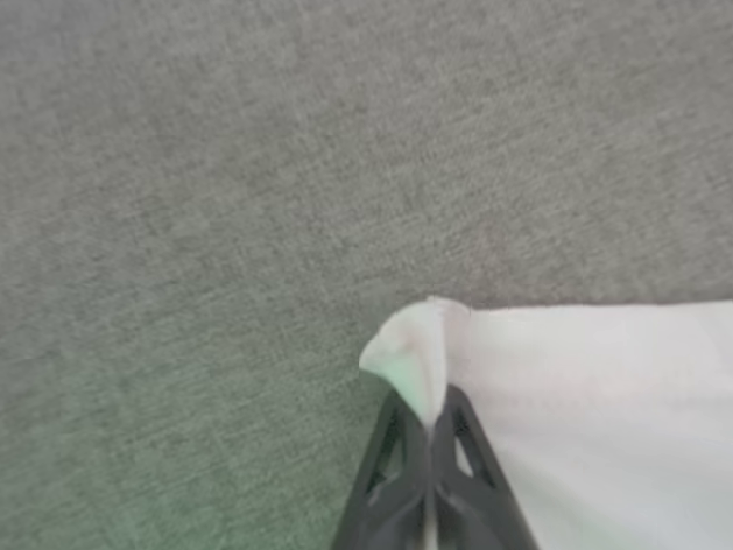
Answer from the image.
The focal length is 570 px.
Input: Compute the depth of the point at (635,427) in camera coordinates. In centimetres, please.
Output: 10
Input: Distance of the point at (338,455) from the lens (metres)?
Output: 0.11
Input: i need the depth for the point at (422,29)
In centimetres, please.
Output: 13
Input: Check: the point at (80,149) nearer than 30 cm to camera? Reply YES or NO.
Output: YES.
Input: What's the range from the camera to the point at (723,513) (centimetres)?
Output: 10
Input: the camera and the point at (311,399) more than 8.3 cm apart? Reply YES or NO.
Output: YES.
